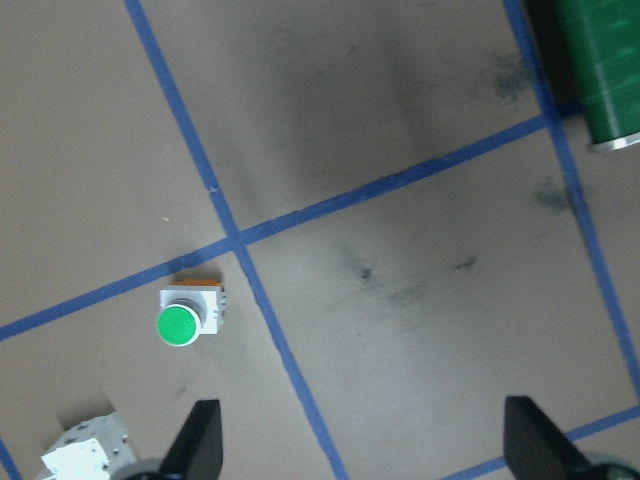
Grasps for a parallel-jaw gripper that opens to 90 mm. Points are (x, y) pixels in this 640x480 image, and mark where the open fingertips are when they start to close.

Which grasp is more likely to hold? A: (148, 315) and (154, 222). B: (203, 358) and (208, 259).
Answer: B

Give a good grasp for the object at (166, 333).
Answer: [[190, 344], [194, 270]]

